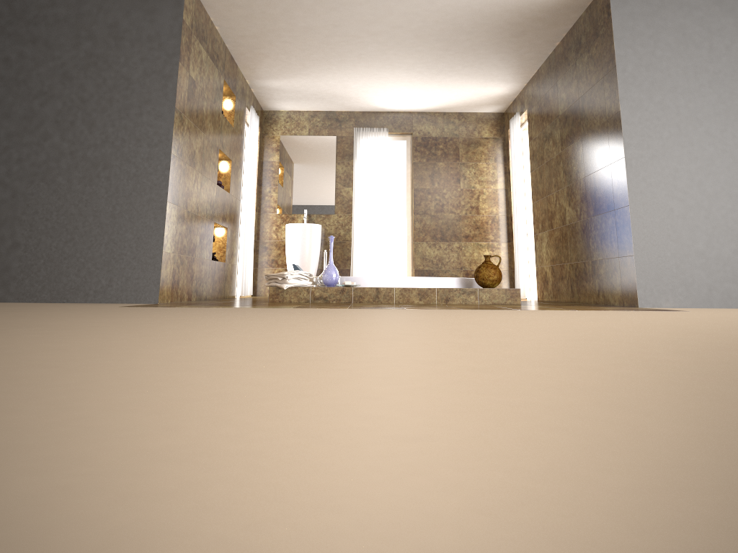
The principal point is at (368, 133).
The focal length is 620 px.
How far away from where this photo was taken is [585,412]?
620 mm

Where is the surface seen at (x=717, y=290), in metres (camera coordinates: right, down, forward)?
(2.44, 1.10, 4.37)

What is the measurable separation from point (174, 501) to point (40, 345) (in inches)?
43.3

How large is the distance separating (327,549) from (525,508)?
12 cm

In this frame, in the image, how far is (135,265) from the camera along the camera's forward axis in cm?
439

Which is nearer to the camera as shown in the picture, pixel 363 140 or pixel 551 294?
pixel 551 294

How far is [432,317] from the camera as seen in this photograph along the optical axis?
8.75ft

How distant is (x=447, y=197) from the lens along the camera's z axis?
8.36 m

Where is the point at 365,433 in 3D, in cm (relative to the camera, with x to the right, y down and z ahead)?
(0, 25, 53)

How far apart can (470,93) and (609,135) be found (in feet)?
9.93

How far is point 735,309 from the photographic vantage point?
403cm

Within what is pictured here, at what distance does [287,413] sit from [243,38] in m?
5.79

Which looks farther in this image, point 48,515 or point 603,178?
point 603,178

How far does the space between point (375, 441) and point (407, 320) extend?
1.97 m

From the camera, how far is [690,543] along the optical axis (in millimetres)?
301

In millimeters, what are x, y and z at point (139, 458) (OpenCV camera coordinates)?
(-164, 232, 444)

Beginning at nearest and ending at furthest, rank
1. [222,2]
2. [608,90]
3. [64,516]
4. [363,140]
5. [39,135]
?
1. [64,516]
2. [39,135]
3. [608,90]
4. [222,2]
5. [363,140]

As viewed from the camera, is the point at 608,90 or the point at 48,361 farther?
the point at 608,90

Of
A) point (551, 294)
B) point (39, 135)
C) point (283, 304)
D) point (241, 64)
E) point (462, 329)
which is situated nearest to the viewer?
point (462, 329)

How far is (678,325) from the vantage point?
2212mm

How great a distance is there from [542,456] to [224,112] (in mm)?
6550

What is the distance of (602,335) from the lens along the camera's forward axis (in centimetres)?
169

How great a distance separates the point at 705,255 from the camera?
4424 millimetres
